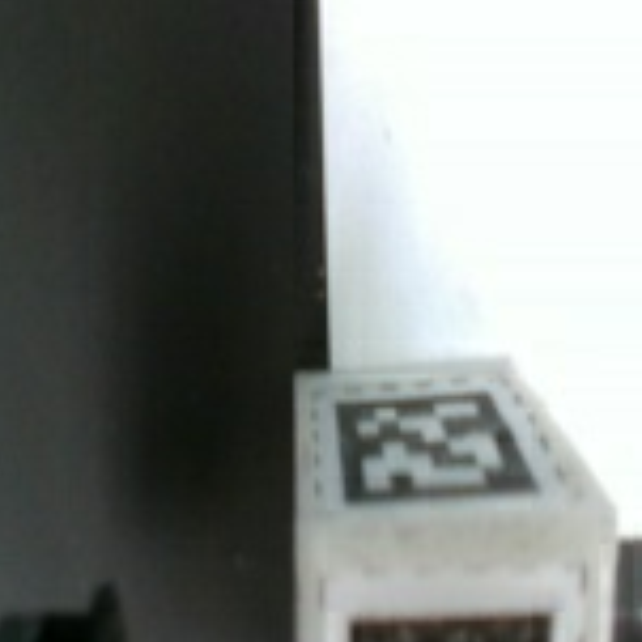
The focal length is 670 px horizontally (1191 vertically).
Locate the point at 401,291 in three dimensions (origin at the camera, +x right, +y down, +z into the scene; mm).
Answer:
(11, -2, 93)

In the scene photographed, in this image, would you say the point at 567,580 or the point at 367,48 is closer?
the point at 567,580

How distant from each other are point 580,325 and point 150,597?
0.065 m

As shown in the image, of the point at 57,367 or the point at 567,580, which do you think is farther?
the point at 57,367

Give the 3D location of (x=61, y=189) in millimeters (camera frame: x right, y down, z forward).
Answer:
(-36, -10, 91)

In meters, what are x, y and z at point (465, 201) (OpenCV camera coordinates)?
(0.020, -0.009, 0.092)

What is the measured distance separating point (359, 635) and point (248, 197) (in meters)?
0.038

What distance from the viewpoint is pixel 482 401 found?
7.8 centimetres

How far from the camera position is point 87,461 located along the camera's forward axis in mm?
96

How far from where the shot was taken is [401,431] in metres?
0.082

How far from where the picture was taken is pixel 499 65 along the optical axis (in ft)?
0.294

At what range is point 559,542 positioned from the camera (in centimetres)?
6.8

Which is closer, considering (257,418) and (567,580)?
(567,580)

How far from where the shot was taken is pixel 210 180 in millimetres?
91

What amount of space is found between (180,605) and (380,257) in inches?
1.62

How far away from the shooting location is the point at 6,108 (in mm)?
89

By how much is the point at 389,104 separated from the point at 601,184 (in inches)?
1.16

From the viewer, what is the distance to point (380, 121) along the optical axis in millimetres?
90

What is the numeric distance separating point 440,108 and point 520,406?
0.027 meters

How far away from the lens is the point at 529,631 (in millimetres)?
70
